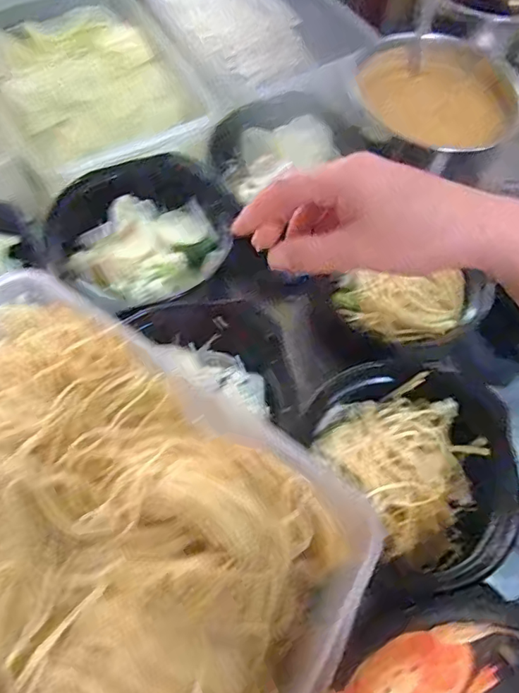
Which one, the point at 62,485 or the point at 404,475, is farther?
the point at 404,475

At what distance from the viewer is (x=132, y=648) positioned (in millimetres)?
262

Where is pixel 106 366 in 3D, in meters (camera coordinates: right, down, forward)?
(-0.098, 0.012, 0.333)

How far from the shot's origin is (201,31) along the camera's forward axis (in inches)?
26.91

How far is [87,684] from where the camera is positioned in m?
0.257

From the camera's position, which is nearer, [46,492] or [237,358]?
[46,492]

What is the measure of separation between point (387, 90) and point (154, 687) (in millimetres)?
656

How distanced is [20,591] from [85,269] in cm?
30.8

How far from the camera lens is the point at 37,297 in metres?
0.360

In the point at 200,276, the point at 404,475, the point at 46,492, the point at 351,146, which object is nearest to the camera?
the point at 46,492

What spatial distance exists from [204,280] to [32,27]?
42.7 centimetres

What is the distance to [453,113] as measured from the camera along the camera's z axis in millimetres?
612

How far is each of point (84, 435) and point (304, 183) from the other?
0.636 feet

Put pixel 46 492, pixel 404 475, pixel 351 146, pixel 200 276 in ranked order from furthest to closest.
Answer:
pixel 351 146
pixel 200 276
pixel 404 475
pixel 46 492

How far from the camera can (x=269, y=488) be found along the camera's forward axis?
32.6cm

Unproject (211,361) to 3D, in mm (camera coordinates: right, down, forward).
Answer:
(-46, 14, 498)

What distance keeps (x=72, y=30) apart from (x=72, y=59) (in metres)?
0.046

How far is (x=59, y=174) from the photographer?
54.2cm

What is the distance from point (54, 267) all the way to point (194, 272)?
13.8 centimetres

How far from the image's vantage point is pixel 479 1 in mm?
755

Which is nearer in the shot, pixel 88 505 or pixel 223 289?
pixel 88 505

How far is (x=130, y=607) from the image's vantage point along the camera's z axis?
0.270 meters

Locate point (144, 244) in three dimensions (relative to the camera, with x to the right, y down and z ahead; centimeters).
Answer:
(-11.8, -10.5, 52.3)
